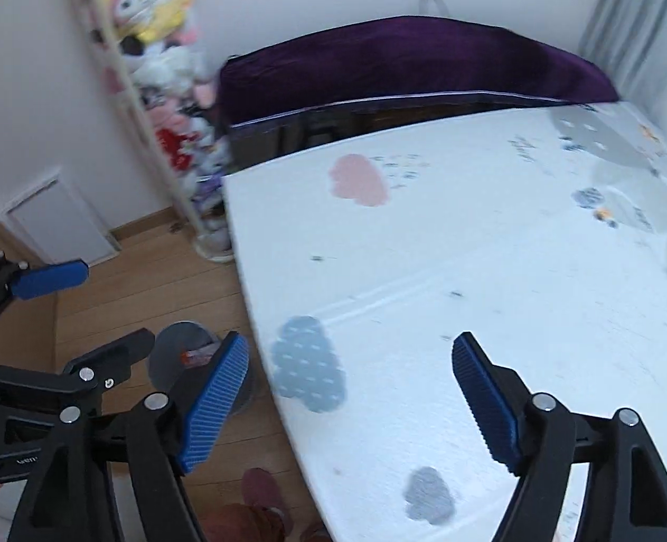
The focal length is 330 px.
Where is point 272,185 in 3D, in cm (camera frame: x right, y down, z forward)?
(-12.8, -17.7, 65.3)

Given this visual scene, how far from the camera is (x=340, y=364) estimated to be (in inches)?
19.07

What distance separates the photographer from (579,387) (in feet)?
1.397

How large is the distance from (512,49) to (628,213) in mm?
582

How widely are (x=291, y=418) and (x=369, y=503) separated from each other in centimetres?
17.6

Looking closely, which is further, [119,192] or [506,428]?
[119,192]

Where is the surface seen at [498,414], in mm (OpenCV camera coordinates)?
(46, 41, 77)

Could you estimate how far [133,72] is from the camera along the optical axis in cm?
48.2

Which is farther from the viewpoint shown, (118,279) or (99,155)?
(118,279)

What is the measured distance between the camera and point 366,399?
0.459m

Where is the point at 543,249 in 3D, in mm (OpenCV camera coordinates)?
(417, -38, 551)

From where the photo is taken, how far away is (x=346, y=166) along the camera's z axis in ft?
2.190

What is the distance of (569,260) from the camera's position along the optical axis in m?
0.536

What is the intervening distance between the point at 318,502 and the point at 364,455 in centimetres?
10.2

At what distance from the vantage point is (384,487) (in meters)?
0.394

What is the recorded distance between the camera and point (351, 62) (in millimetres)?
668

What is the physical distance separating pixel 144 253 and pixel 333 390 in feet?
3.576

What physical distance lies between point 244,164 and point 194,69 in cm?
45.3

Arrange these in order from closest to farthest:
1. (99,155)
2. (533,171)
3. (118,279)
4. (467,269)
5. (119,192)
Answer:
1. (467,269)
2. (533,171)
3. (99,155)
4. (119,192)
5. (118,279)

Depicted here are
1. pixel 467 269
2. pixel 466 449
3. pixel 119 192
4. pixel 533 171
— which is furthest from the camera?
pixel 119 192

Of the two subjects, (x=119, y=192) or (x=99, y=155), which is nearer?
(x=99, y=155)

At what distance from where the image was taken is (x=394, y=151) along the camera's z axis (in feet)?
2.242

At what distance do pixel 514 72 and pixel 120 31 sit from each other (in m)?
1.012
